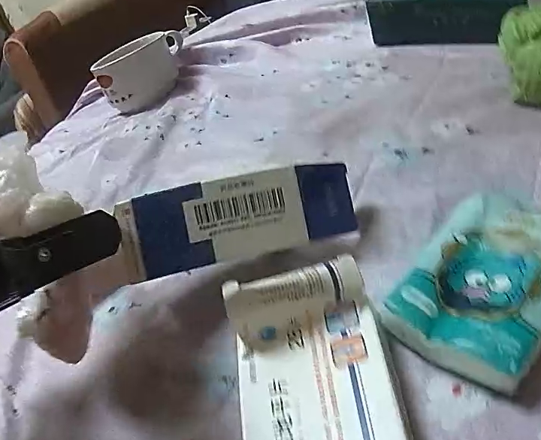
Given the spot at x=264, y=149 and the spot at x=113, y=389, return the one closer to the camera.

In this photo, of the spot at x=264, y=149 and the spot at x=113, y=389, the one closer to the camera is the spot at x=113, y=389.

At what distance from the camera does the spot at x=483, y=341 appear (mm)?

The depth of the spot at x=483, y=341 is 128 mm.

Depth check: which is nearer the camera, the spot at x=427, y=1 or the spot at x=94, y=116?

Of the spot at x=427, y=1 and the spot at x=94, y=116, the lower depth value goes to the spot at x=427, y=1.

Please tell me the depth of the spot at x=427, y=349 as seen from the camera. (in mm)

Relative to the camera, the spot at x=427, y=349 sits at a depth of 137 mm.

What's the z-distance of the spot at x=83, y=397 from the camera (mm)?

The range from the camera to the spot at x=83, y=397 is 186 mm.

